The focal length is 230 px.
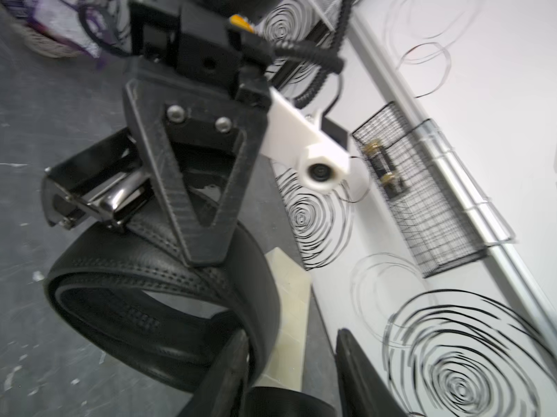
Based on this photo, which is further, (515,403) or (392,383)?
(392,383)

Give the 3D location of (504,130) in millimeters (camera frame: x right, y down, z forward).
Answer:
(441, -142, 426)

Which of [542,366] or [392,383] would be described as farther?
[392,383]

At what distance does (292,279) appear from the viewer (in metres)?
0.573

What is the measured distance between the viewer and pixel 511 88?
423 mm

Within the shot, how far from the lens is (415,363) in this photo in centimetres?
50.5

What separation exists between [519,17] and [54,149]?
852mm

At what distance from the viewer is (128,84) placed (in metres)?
0.104

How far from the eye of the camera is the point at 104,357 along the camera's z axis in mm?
321

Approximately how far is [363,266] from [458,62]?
0.486 m

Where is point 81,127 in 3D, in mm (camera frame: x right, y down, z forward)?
(-339, -132, 429)

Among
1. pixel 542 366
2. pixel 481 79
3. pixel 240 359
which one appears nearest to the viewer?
pixel 240 359

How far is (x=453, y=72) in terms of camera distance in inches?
19.34

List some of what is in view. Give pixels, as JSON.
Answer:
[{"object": "coiled belt", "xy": [154, 260]}, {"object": "buckle", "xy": [110, 202]}]

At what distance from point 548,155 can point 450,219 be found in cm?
18.3

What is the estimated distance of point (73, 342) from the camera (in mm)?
312

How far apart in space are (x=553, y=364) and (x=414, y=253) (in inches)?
10.00

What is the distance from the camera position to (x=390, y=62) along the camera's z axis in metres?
0.579
